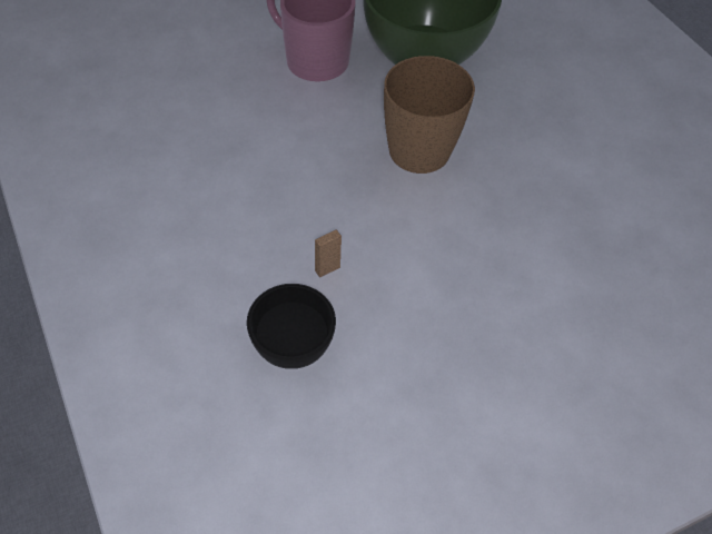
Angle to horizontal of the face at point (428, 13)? 54 deg
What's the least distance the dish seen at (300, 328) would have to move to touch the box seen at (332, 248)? 2.8 cm
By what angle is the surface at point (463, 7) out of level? 64 deg
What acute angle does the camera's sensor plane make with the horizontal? 35 deg
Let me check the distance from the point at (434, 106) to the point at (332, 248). 22.7 cm
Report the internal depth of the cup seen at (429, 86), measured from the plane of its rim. 8.9 cm
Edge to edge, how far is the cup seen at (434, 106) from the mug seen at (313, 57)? 10.0 cm
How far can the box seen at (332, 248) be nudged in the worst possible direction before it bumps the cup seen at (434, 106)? 13.3 cm
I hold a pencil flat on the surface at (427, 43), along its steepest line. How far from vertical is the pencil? 4 deg
